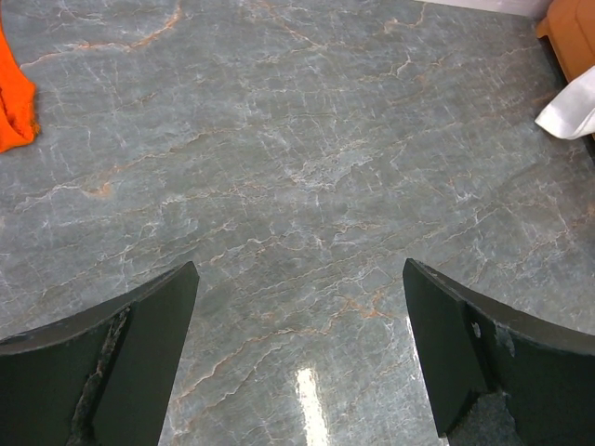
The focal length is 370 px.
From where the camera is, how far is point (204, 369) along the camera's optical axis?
28.0 centimetres

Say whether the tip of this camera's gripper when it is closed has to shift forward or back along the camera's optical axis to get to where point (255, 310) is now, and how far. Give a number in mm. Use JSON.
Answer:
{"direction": "forward", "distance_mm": 157}

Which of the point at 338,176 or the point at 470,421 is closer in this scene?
the point at 470,421

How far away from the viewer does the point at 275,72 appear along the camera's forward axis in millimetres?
394

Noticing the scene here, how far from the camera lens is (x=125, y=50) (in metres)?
0.35

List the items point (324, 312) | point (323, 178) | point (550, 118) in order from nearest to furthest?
point (324, 312), point (323, 178), point (550, 118)

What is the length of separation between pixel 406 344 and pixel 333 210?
0.14 meters

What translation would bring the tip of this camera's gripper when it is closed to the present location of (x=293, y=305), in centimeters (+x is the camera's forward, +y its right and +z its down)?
(16.8, -0.7, 5.2)

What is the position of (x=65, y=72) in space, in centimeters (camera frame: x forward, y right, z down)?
(32.4, -21.3, -13.6)

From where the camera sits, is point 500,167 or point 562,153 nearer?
point 500,167

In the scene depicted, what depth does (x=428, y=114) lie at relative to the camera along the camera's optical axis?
1.448ft

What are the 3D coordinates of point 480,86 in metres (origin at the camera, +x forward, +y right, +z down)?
(0.489, 0.240, -0.186)

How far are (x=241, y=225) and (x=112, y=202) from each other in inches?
4.23

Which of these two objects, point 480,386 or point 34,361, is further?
point 480,386

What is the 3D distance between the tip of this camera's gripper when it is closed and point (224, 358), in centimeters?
17.4

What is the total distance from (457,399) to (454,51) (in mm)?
518

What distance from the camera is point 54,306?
0.26 m

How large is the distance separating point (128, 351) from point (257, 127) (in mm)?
301

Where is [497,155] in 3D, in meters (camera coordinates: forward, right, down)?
(0.455, 0.246, -0.087)

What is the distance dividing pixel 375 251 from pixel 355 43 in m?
0.26

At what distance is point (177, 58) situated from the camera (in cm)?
36.3

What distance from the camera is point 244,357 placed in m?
0.29

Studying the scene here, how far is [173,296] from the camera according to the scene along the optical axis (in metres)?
0.12

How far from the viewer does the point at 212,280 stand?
0.30 m

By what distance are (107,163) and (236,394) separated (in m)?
0.22

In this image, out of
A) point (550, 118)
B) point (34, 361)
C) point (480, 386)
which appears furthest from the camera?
point (550, 118)

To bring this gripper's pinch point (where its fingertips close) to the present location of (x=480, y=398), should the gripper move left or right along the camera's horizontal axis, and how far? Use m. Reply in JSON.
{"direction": "right", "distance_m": 0.043}
